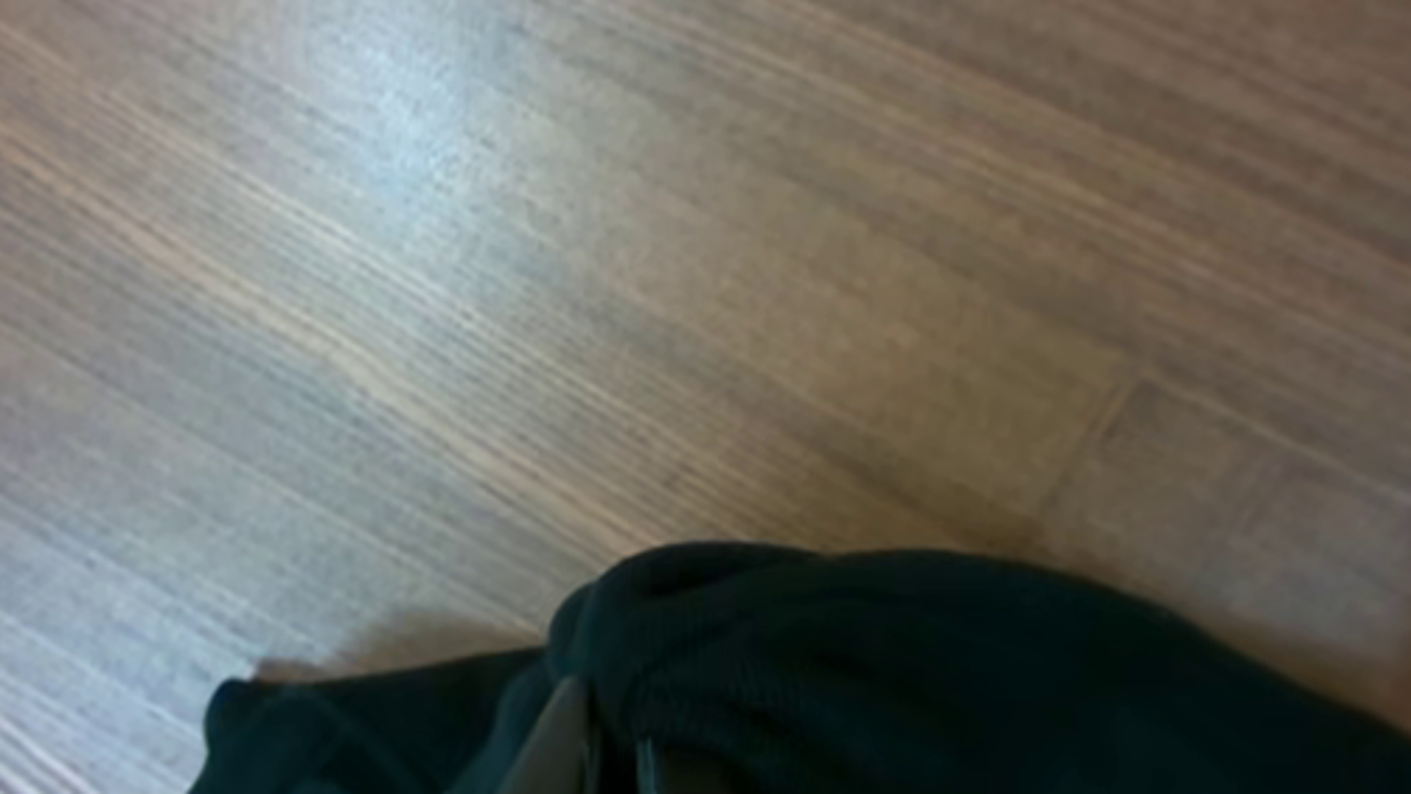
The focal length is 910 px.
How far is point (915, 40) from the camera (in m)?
0.21
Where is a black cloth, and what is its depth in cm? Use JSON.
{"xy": [994, 739], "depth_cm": 18.9}
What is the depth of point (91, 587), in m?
0.23
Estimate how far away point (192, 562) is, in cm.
22.8
